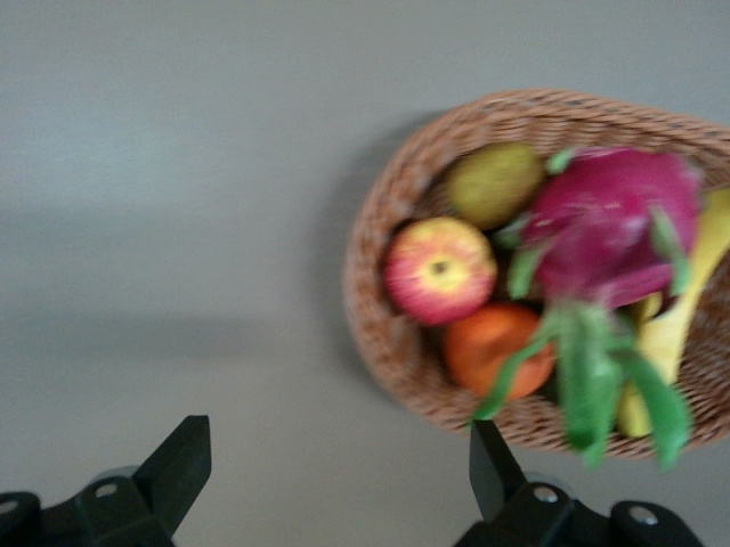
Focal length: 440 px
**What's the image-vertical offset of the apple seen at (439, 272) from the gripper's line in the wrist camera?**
up 5.5 cm

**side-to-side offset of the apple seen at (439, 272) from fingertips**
right 5.5 cm

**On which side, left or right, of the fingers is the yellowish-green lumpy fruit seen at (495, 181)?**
right

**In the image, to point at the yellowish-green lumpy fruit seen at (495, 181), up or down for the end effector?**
up

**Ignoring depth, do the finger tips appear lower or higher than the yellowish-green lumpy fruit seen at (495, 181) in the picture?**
lower

